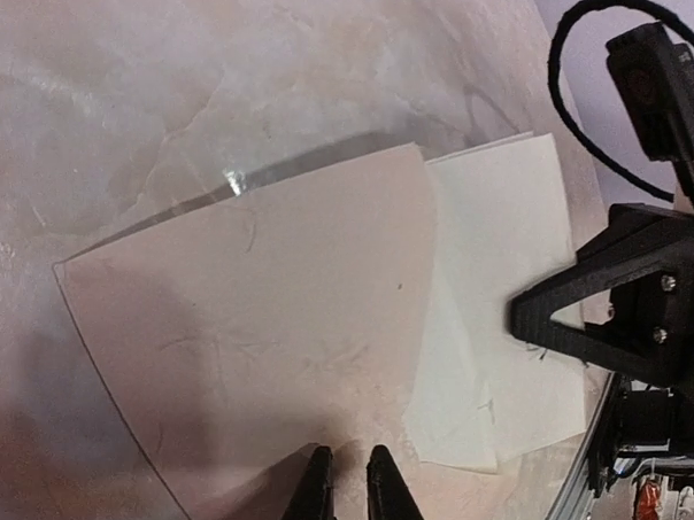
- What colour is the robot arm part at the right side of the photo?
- Black
- From the camera's point of view, which is nearer: the point at x=583, y=52 or the point at x=622, y=378?
- The point at x=622, y=378.
- Find which of the white folded letter at x=500, y=317 and the tan envelope at x=254, y=295 lies farther from the camera.
- The white folded letter.
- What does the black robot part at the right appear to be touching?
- Folded white paper
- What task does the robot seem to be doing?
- Putting paper into, or taking it out of, an envelope
